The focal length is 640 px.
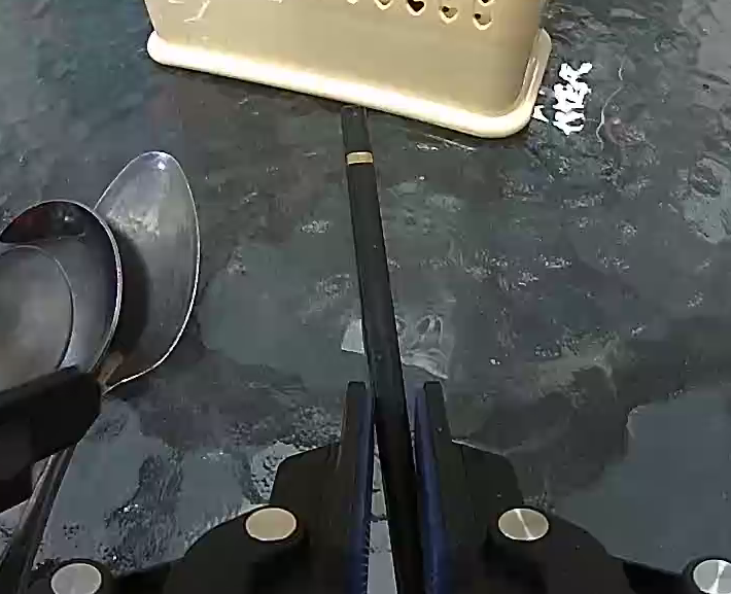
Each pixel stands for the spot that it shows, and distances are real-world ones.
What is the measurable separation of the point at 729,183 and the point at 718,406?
0.08 meters

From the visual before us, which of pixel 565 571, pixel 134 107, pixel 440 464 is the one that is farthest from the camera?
pixel 134 107

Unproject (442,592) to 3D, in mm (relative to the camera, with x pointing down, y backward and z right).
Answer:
(37, -73, 9)

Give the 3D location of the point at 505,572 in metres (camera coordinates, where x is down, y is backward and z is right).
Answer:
(0.036, -0.076, 0.018)

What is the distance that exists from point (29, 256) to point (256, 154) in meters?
0.07

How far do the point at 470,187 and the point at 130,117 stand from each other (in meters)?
0.11

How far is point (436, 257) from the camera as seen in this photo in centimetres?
16.0

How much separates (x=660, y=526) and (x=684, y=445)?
21 millimetres

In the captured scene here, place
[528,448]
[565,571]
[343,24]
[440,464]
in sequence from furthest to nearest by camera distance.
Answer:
[343,24], [528,448], [440,464], [565,571]

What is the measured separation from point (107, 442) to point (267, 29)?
0.409ft

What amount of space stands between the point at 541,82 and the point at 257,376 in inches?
5.16

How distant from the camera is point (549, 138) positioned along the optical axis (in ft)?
0.60

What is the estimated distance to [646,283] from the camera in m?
0.15

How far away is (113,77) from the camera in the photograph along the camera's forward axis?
0.663 ft

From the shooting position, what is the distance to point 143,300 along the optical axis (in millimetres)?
143

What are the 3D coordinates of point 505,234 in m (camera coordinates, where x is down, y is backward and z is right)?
(-0.016, -0.163, 0.037)

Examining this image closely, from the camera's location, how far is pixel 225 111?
19.0cm

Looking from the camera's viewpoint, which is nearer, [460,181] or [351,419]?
[351,419]

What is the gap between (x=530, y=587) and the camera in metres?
0.07

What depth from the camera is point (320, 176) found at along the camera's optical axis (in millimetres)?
175

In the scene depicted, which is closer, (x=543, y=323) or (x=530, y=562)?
(x=530, y=562)

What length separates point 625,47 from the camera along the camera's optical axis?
0.21 metres

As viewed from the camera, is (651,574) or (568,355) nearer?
(651,574)
